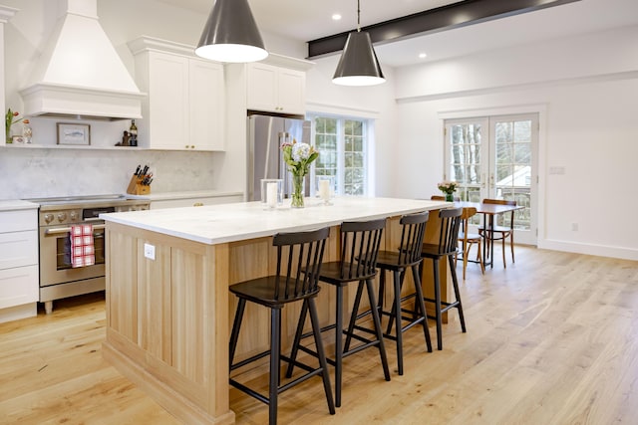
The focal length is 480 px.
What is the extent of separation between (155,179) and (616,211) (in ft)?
19.2

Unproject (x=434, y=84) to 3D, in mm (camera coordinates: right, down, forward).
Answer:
(1906, -2129, 7887)

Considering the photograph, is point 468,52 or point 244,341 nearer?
point 244,341

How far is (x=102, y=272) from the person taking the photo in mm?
4211

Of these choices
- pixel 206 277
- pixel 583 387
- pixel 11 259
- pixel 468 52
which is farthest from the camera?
pixel 468 52

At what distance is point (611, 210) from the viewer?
250 inches

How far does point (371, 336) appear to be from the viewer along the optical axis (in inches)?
136

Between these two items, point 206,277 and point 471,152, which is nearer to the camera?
point 206,277

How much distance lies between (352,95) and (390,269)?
16.6 ft

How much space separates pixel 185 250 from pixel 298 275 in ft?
1.80

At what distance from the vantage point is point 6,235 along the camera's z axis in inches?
142

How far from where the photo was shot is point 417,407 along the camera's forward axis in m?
2.42

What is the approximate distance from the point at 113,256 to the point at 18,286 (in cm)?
141

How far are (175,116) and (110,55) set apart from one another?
2.85ft

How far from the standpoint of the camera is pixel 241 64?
204 inches

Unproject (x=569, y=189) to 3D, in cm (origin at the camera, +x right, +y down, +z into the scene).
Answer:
(352, -32, 669)

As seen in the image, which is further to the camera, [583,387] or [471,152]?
[471,152]

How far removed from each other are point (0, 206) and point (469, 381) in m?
3.50

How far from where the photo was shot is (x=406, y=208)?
337 cm

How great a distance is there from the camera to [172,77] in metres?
4.82

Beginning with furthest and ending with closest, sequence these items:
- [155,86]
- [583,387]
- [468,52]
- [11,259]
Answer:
[468,52], [155,86], [11,259], [583,387]

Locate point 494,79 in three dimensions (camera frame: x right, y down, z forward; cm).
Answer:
(266, -202, 720)

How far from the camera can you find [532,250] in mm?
6859
